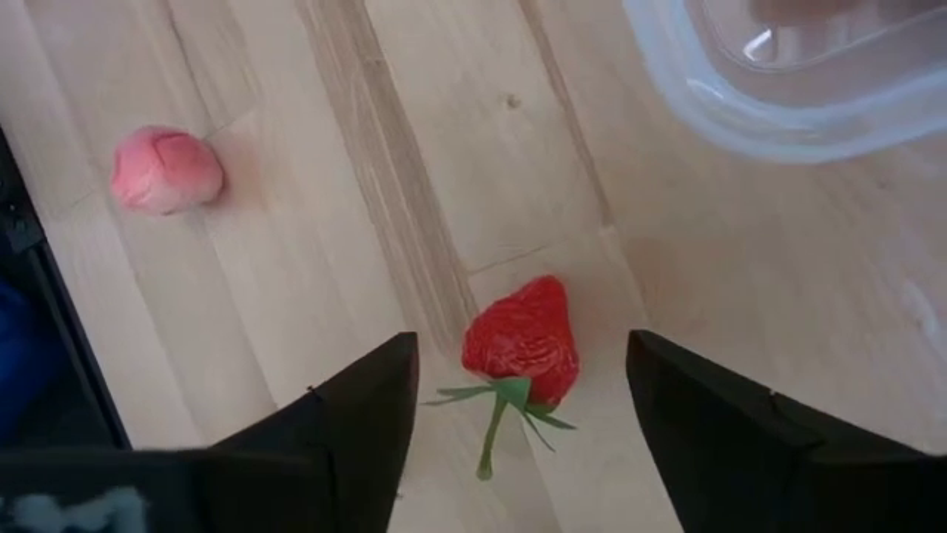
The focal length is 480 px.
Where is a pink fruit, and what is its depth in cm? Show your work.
Pixel: (164, 168)
Opposite edges: (163, 214), (175, 129)
Apparent span = √((175 - 163)² + (214 - 129)²) = 86 px
Actual span ≈ 2.9 cm
Depth = focal length · actual span / apparent span = 480 · 2.9 / 86 = 16.2 cm
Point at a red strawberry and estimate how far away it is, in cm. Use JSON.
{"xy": [521, 344], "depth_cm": 11.8}
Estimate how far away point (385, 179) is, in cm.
15.2
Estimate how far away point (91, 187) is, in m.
0.197
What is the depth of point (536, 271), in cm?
14.1
